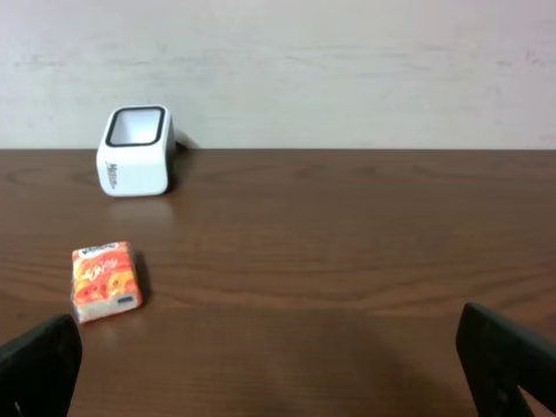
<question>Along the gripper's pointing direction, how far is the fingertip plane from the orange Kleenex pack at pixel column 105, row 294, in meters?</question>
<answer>0.177 meters.</answer>
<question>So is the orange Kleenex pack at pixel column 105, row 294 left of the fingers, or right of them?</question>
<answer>Left.</answer>
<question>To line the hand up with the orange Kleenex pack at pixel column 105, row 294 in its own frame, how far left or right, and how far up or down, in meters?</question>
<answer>Left by 0.128 meters; down by 0.122 meters.</answer>
